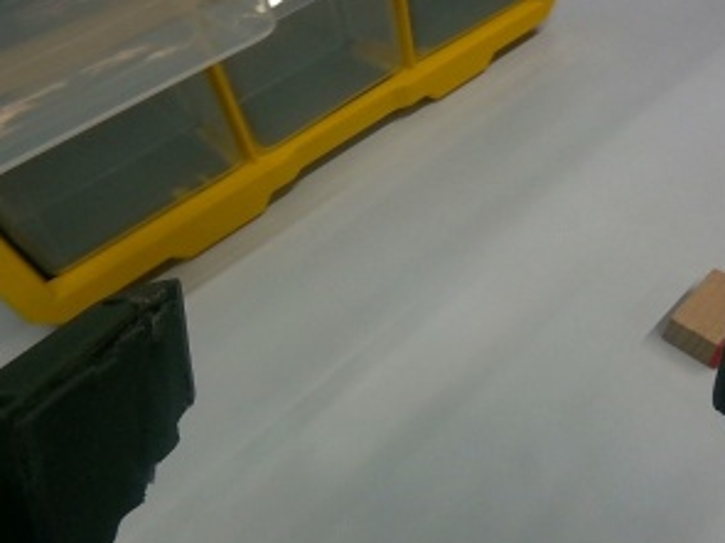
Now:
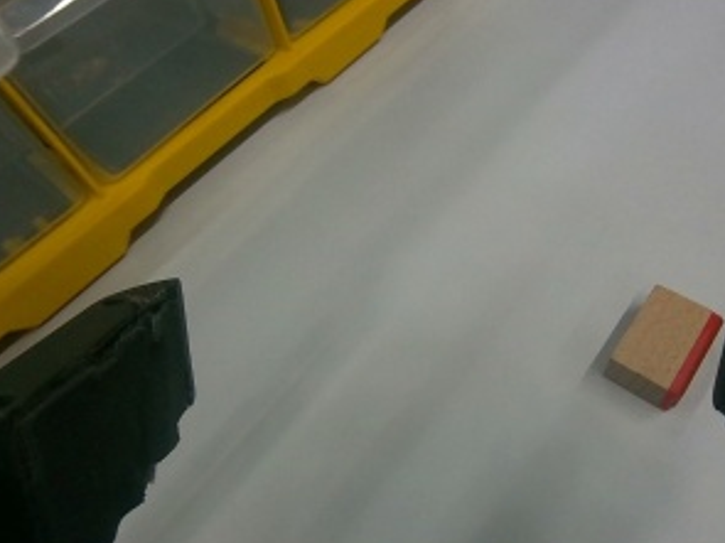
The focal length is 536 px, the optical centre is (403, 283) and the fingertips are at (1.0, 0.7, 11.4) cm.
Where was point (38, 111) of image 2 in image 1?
[227, 87]
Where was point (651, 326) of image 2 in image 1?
[707, 298]
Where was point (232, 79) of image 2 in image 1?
[365, 86]
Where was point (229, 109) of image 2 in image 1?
[360, 109]
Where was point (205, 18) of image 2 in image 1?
[343, 40]
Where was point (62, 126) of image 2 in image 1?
[239, 102]
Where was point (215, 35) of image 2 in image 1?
[349, 53]
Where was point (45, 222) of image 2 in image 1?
[207, 178]
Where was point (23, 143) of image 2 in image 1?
[197, 117]
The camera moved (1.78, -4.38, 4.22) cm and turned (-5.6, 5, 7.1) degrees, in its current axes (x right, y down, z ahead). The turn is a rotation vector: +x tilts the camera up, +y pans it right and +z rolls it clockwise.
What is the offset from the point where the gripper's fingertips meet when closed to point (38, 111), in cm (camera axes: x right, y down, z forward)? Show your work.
In image 1: (227, 87)
Lens distortion: small
Without the rotation = (227, 87) rotated by (5.6, -5, -7.1) degrees = (137, 45)
Parallax in x = 137 - 38 = 99 px
Pixels from centre = 137 - 403 = -266 px
Depth = (focal length * move right - pixels from centre * move ahead) / parallax = (536 * 1.78 - (-266) * 4.22) / 99 = (954.08 - (-1122.52)) / 99 = 2076.6 / 99 = 21.0 cm
Right of the camera: about -14.5 cm
Down from the camera: about -6.8 cm
From the fingertips = (right, down, depth) - fingertips = (-14.5, -6.8, 21.0) - (1.0, 0.7, 11.4) = (-15.5, -7.5, 9.6) cm
Between the fingers? no
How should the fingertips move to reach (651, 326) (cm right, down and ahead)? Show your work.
In image 1: (707, 298)
Lens distortion: small
Without the rotation = (707, 298) rotated by (5.6, -5, -7.1) degrees = (646, 213)
Parallax in y = 213 - 326 = -113 px
Pixels from centre = 213 - 283 = -70 px
Depth = (focal length * move down - pixels from centre * move ahead) / parallax = (536 * (-4.38) - (-70) * 4.22) / (-113) = (-2347.68 - (-295.4)) / (-113) = -2052.28 / (-113) = 18.2 cm
Right of the camera = (x - centre x) * depth / focal length = (651 - 403) * 18.2 / 536 = 8.4 cm
Down from the camera = (y - centre y) * depth / focal length = (326 - 283) * 18.2 / 536 = 1.5 cm
From the fingertips = (right, down, depth) - fingertips = (8.4, 1.5, 18.2) - (1.0, 0.7, 11.4) = (7.4, 0.8, 6.8) cm
Between the fingers? no
